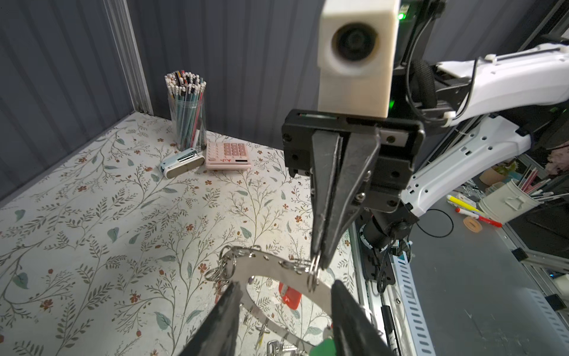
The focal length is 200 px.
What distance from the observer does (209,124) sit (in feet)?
2.360

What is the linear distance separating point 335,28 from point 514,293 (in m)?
0.759

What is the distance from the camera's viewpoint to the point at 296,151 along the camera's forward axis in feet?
0.591

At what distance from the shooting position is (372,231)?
1.517 feet

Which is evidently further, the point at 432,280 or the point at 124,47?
the point at 124,47

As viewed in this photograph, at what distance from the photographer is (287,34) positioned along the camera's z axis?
20.43 inches

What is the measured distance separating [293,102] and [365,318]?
62.0cm

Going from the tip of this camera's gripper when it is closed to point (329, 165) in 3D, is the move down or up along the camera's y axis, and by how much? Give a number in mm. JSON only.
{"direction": "up", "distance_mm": 59}

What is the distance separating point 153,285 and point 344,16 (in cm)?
43.2

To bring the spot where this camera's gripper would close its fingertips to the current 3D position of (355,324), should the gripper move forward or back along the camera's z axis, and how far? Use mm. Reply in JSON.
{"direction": "back", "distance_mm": 27}

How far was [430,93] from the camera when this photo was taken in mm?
197

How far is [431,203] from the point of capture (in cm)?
38.1

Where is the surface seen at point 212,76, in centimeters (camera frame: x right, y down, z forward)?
(-22.1, -29.0, 61.2)

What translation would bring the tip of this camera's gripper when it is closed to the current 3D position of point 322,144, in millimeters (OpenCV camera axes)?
(26, -73, 41)

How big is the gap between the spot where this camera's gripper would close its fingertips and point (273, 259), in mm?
40

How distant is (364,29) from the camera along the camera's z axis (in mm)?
91

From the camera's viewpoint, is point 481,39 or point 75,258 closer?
point 75,258

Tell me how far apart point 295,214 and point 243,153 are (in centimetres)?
23.1

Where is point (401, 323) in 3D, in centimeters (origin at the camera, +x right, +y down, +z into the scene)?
(22.8, 26.5, 38.9)

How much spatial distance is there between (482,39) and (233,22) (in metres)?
0.613

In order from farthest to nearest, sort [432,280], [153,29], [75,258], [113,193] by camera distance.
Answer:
[153,29]
[432,280]
[113,193]
[75,258]

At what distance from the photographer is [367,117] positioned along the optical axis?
145 mm

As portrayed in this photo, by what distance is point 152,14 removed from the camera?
20.83 inches

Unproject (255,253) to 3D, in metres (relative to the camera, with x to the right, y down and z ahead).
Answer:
(-0.020, 0.048, 0.136)

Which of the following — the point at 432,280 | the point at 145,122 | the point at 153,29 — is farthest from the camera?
the point at 145,122

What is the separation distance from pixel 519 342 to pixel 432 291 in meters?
0.179
